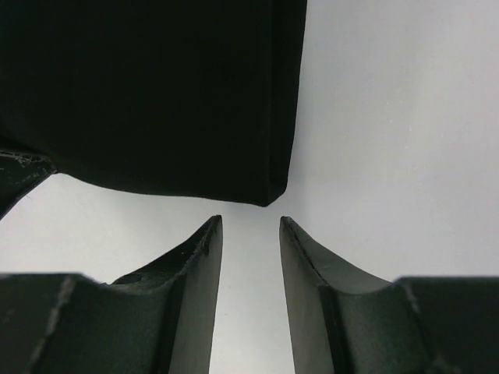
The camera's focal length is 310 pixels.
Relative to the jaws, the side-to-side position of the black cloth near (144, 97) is 55 mm to the left.
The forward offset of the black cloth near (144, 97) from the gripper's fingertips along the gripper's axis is 56 mm.
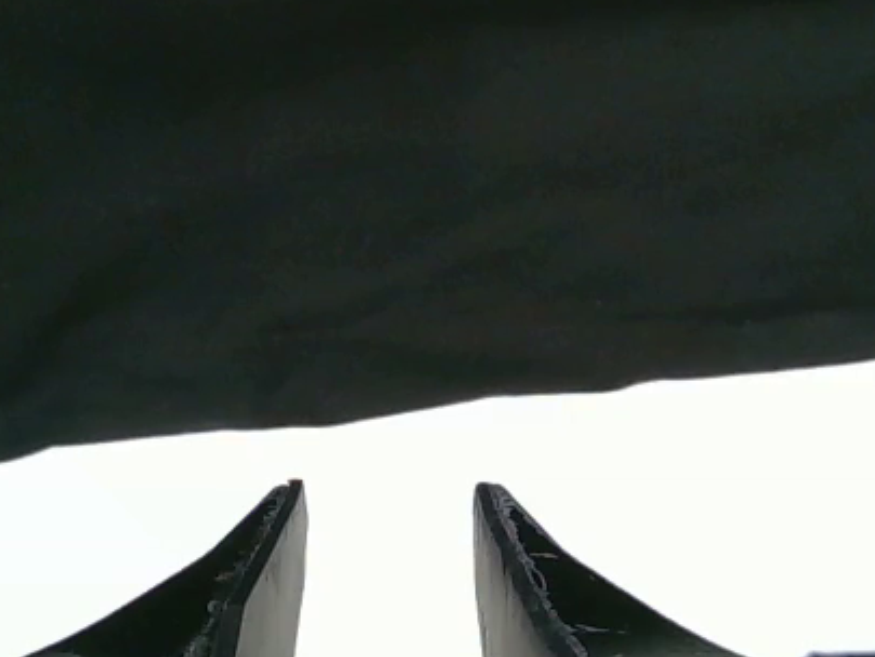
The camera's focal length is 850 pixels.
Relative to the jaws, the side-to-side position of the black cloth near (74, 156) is 80 mm to the left.
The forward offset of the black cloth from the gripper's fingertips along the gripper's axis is 103 mm.
